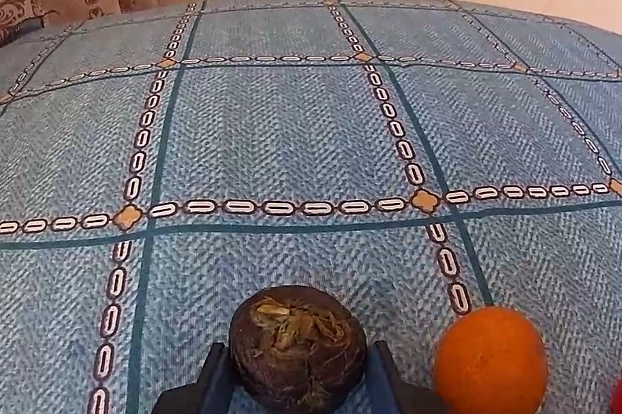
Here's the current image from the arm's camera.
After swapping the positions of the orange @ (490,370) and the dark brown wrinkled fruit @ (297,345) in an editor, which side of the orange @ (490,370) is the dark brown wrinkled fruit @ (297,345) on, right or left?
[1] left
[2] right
[2] right
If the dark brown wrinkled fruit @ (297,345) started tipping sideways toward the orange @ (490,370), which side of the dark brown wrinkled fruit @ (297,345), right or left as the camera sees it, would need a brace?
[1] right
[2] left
[1] right
